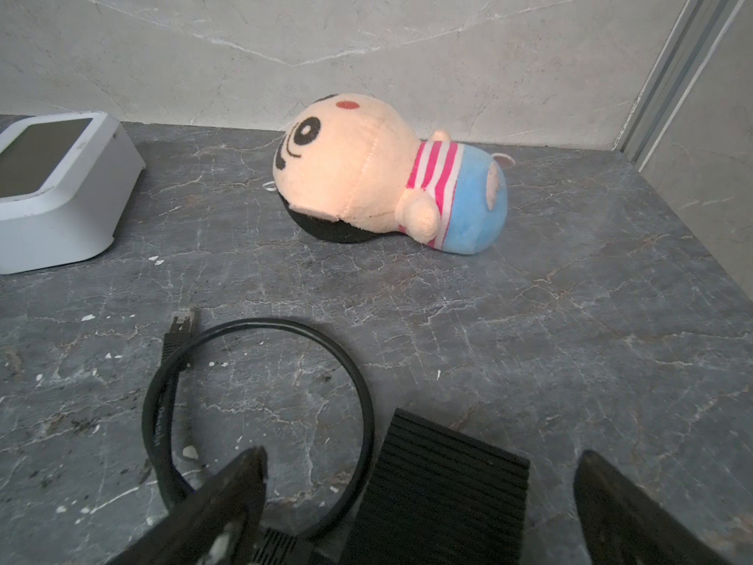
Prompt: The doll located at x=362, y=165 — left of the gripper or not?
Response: Yes.

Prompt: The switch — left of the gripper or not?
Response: No.

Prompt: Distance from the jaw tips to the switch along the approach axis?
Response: About 1.9 cm.

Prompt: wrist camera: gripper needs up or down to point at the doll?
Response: Up.

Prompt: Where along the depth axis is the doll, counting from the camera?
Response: About 19.9 cm.

